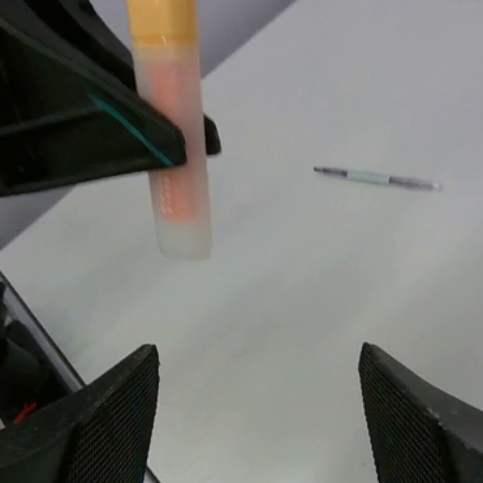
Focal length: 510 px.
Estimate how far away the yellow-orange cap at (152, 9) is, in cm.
16.2
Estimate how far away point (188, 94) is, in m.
0.168
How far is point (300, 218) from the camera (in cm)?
54.7
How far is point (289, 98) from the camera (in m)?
0.682
